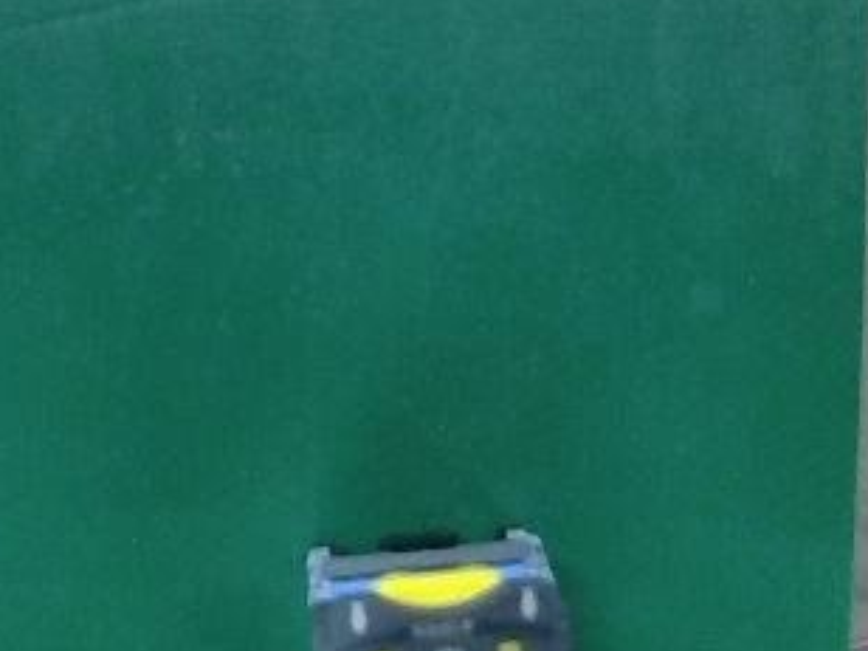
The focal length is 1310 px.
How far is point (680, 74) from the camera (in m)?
0.168
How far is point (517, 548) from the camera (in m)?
0.171
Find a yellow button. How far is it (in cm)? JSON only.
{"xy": [443, 587], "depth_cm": 16.7}
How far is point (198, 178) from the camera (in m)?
0.169
